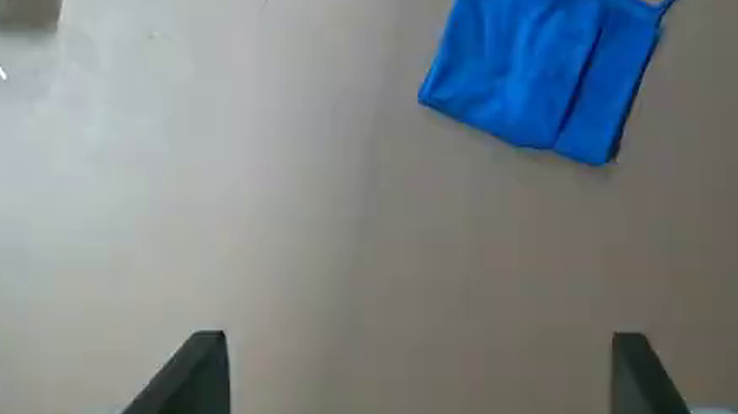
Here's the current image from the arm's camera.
<question>What left-right and up-down translation of the end effector aligns it with the blue dishcloth, leaving depth alone? [m]</question>
<answer>0.079 metres to the right and 0.061 metres up.</answer>
<question>What is the remaining forward travel for the fingers to reach the blue dishcloth? [m]</question>
<answer>Approx. 0.399 metres.</answer>
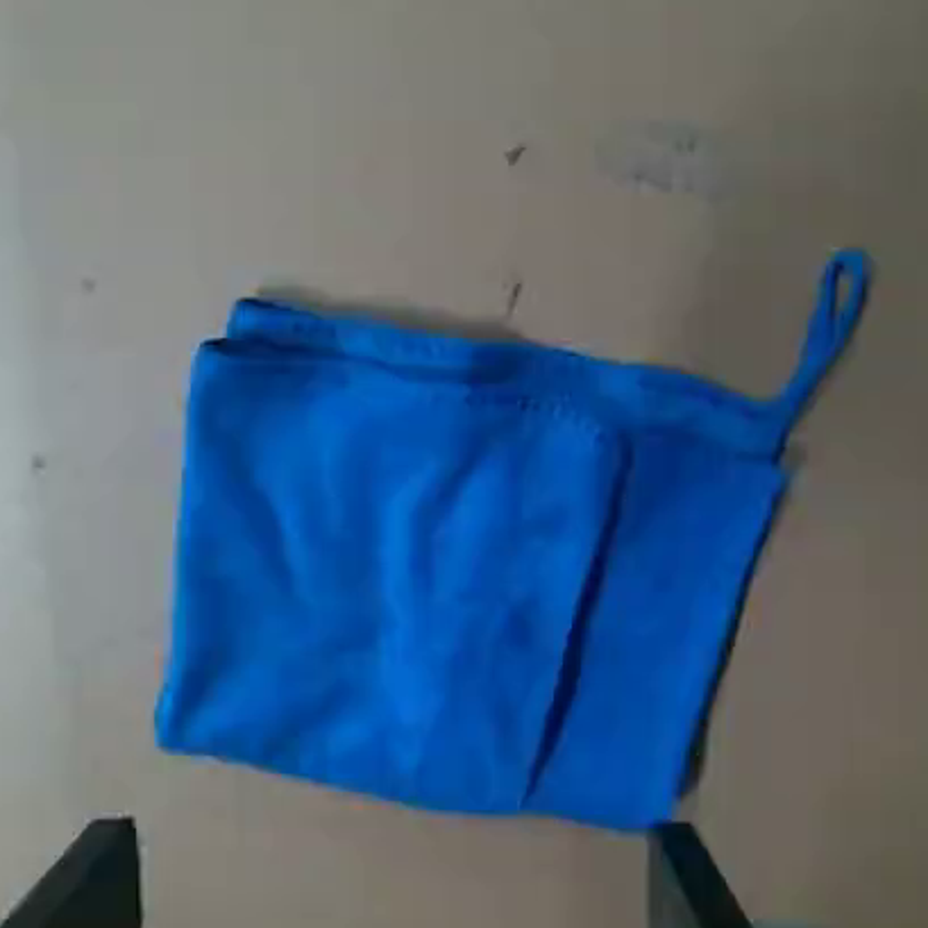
<question>What left-right and up-down translation of the end effector aligns it with the blue dishcloth, leaving depth alone? [m]</question>
<answer>0.014 metres to the right and 0.033 metres up.</answer>
<question>What is the remaining forward travel for the fingers to reach the blue dishcloth? [m]</question>
<answer>Approx. 0.106 metres.</answer>
